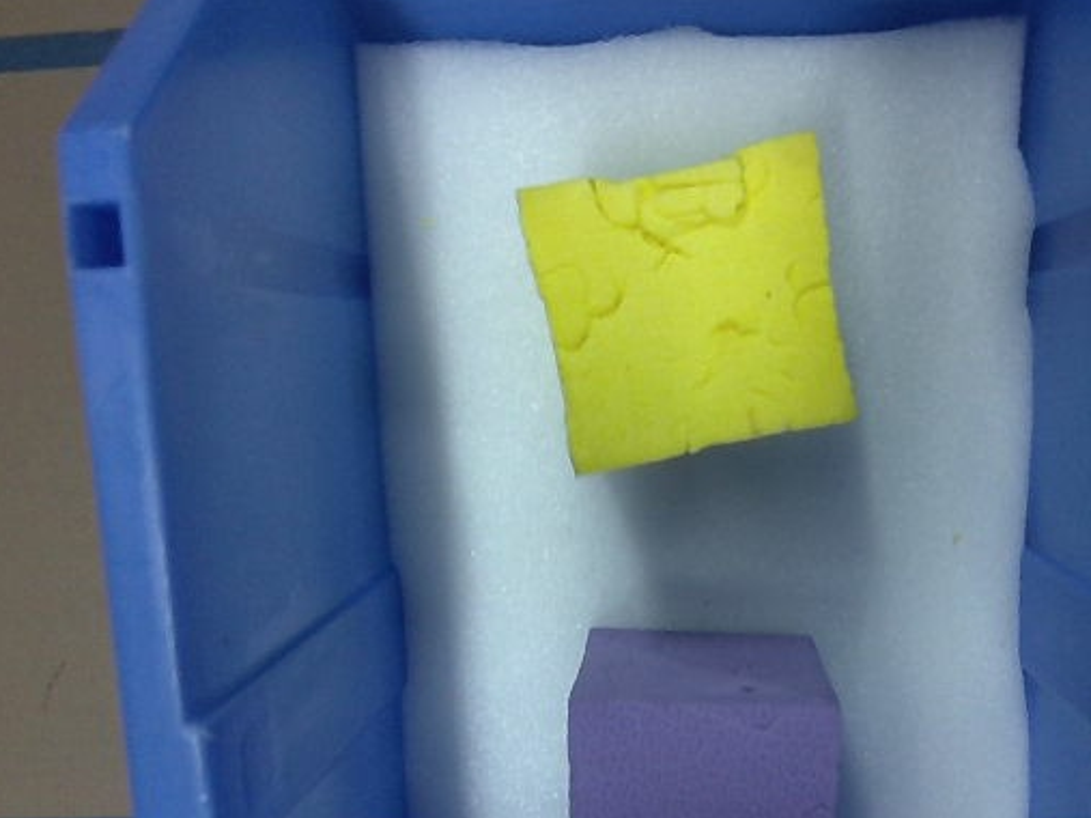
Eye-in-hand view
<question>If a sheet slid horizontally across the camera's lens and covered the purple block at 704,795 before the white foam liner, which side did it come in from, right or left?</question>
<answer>Right</answer>
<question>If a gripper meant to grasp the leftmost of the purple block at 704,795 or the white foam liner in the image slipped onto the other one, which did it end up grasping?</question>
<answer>The purple block</answer>
